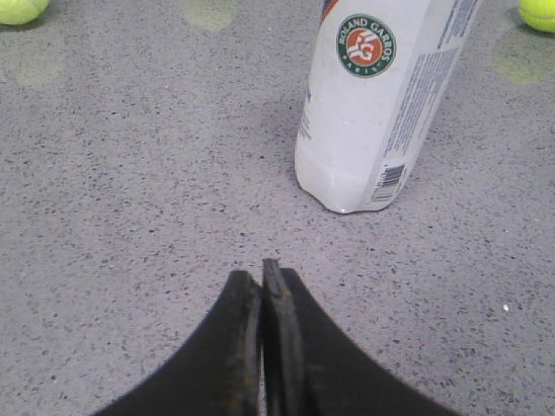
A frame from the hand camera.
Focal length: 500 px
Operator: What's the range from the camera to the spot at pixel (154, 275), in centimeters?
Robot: 26.8 cm
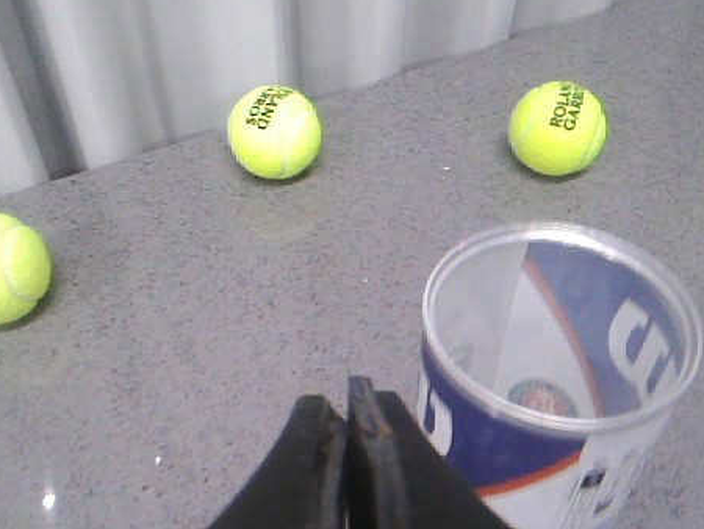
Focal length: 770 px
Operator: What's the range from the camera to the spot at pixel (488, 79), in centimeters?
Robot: 66.8 cm
